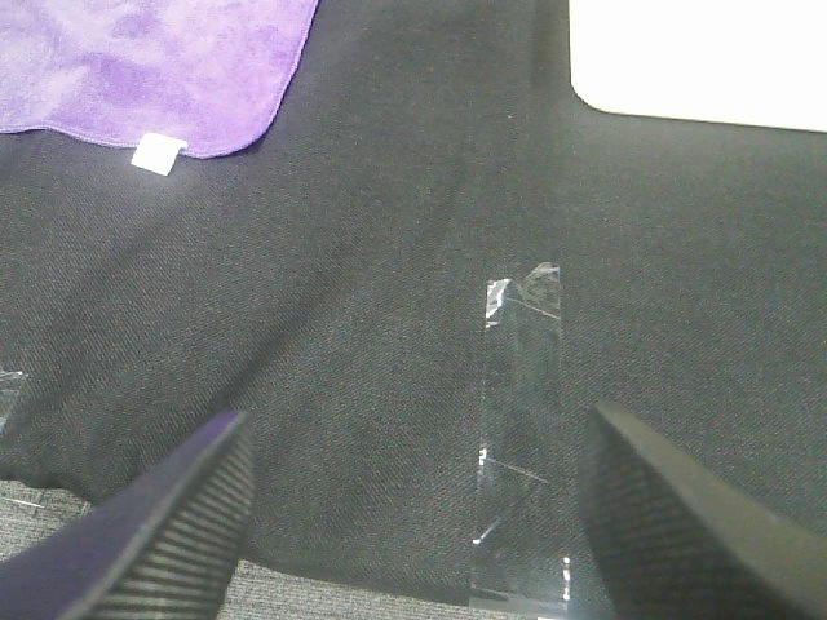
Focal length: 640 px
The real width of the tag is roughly 3 centimeters.
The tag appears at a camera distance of 45 centimeters.
